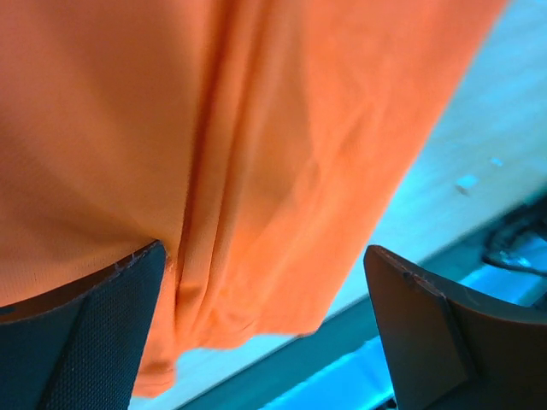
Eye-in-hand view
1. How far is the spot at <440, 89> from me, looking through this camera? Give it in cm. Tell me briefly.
In this image, the depth of the spot at <440, 89> is roughly 17.3 cm.
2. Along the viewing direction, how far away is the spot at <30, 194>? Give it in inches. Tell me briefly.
The distance from the camera to the spot at <30, 194> is 4.3 in.
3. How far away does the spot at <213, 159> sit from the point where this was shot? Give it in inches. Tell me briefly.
The spot at <213, 159> appears at a camera distance of 5.2 in.
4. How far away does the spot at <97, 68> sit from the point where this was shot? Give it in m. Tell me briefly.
The distance from the camera to the spot at <97, 68> is 0.097 m.
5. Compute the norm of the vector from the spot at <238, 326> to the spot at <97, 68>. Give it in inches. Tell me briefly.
Measured in 3D, the distance from the spot at <238, 326> to the spot at <97, 68> is 7.0 in.
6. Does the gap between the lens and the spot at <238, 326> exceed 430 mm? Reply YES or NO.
NO
